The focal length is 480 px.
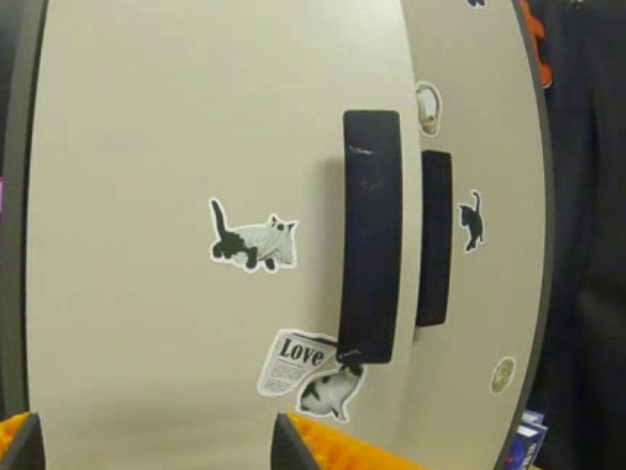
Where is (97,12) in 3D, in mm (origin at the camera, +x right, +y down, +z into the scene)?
(-134, -173, 256)

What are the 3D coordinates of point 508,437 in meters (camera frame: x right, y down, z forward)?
(0.243, 0.251, 0.456)

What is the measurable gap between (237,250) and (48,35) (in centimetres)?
20.9

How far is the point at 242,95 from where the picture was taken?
0.878 feet

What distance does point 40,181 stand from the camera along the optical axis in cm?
24.9

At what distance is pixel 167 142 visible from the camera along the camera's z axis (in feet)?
0.859

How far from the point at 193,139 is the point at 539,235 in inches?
14.71

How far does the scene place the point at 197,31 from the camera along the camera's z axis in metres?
0.266

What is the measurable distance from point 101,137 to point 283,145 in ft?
0.366

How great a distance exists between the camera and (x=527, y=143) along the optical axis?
44.6cm

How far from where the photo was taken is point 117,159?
10.15 inches

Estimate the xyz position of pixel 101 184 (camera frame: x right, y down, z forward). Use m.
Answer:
(-0.125, -0.035, 0.256)

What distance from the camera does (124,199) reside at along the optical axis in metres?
0.258

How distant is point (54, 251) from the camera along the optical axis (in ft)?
0.823

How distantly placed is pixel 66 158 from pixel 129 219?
0.200ft

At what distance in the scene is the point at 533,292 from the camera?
455 millimetres
